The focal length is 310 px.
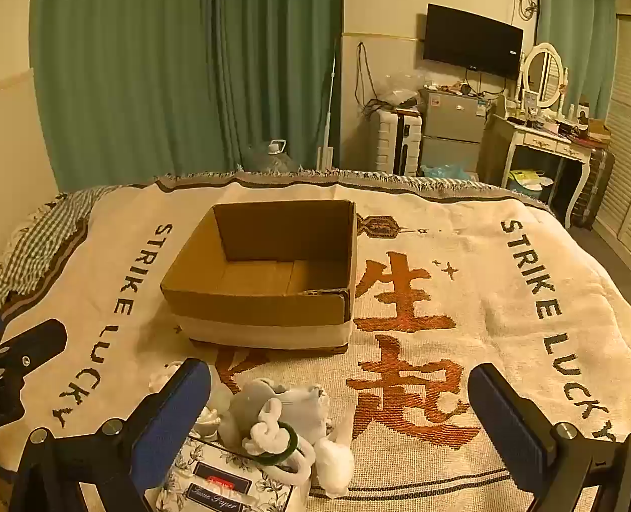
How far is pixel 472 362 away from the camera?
338mm

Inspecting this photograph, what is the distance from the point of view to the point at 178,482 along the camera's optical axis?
0.628ft

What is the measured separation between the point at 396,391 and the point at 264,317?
0.163 metres

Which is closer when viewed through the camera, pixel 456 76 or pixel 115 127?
pixel 115 127

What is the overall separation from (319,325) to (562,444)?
283 mm

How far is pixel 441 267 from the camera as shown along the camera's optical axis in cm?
48.0

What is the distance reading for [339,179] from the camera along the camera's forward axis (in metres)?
0.694

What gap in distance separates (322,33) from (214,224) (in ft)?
6.547

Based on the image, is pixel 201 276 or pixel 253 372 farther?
pixel 201 276

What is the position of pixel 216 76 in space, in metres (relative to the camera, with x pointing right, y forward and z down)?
(-0.731, 1.875, -1.288)

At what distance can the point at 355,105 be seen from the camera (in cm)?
198.6

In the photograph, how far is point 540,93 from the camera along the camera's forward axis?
158.0 centimetres

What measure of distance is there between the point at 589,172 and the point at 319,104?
205.7cm

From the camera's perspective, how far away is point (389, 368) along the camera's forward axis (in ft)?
1.127

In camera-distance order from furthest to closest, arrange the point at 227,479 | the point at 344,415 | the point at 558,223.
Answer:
the point at 558,223 → the point at 344,415 → the point at 227,479

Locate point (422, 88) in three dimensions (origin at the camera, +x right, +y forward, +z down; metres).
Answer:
(0.633, 1.628, -1.049)

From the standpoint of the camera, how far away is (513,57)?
150.3 cm

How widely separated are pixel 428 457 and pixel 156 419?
10.72 inches

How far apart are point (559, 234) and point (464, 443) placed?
47.1 centimetres

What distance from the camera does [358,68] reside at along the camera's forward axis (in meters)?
1.828

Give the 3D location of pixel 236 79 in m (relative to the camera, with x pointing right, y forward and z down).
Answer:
(-0.595, 1.944, -1.285)

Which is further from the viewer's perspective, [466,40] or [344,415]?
[466,40]

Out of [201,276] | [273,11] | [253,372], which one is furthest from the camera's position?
[273,11]
